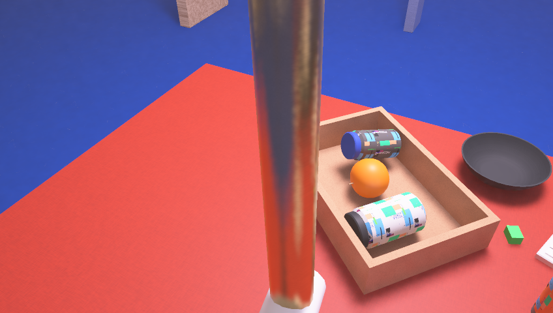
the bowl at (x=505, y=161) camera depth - 966 millimetres
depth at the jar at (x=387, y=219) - 755 millimetres
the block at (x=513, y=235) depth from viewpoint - 792 millimetres
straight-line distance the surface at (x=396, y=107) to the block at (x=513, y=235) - 1477 millimetres
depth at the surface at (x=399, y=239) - 807 millimetres
